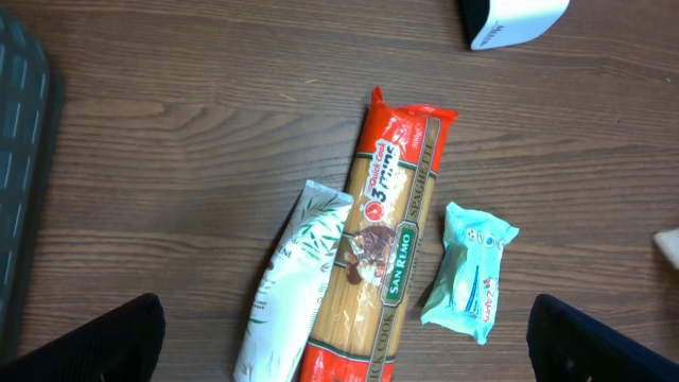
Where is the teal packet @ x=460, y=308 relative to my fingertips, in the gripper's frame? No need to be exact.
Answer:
You'd move 11 cm right, 16 cm down and 16 cm forward.
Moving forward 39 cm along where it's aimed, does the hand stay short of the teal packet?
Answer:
no
